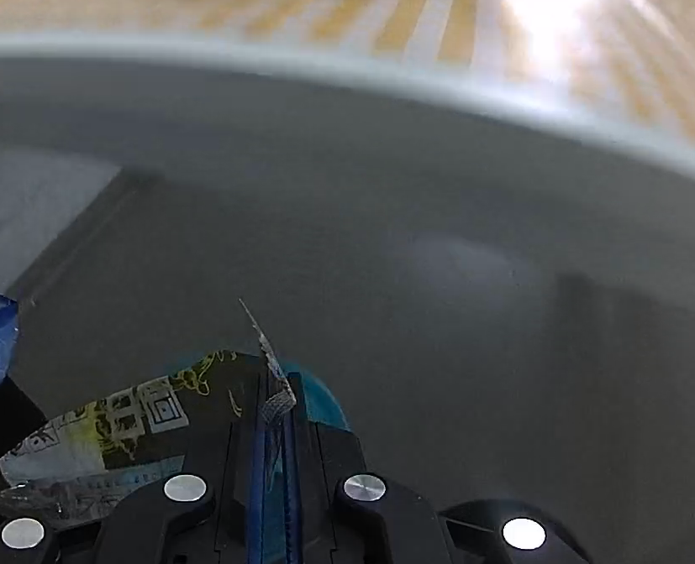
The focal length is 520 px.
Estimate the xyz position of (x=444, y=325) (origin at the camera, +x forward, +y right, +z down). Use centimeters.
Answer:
(102.2, 19.6, 8.6)

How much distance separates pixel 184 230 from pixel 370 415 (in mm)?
610

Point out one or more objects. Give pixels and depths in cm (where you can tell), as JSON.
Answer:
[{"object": "teal bin", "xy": [319, 397]}, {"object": "yellow-and-black snack wrapper", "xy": [122, 430], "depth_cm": 16.6}, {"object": "white-edged table", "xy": [357, 137], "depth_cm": 14.4}]

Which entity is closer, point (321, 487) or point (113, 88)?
point (321, 487)

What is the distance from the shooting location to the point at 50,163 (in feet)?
2.991

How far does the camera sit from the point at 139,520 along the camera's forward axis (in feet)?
0.223

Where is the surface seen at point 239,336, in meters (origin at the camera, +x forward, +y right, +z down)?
(0.961, -0.204, 0.105)

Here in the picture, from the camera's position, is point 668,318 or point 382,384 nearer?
point 382,384

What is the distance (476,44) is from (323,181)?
7.3 cm

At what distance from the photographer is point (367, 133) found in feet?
0.467

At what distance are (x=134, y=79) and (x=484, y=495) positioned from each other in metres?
0.816

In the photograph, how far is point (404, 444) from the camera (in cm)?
84.0

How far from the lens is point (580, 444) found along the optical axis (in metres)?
0.852

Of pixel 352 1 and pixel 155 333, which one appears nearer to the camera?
pixel 352 1

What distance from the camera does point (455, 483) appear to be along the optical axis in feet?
2.605

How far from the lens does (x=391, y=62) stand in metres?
0.142

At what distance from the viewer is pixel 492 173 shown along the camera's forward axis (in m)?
0.141

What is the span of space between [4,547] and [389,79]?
13.7 cm
